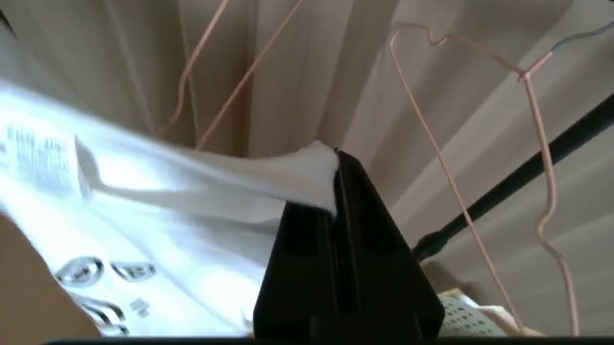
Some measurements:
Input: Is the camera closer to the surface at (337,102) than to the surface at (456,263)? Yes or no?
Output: yes
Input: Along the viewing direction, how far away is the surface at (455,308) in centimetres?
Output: 101.7 cm
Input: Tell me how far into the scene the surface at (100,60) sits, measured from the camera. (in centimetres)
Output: 85.3 cm
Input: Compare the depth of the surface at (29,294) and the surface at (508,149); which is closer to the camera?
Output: the surface at (508,149)
